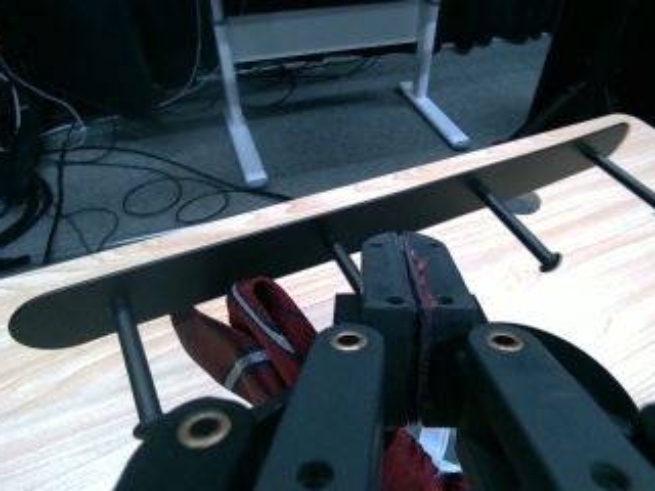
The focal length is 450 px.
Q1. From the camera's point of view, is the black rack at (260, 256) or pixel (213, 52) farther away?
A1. pixel (213, 52)

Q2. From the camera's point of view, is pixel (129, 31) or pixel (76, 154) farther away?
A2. pixel (76, 154)

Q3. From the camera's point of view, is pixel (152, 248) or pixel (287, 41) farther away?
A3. pixel (287, 41)

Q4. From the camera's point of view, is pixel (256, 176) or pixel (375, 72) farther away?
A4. pixel (375, 72)

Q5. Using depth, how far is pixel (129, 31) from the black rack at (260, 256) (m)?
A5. around 1.39m

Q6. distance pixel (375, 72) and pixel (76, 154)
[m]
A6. around 1.24m

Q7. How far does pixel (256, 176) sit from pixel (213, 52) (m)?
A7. around 0.68m

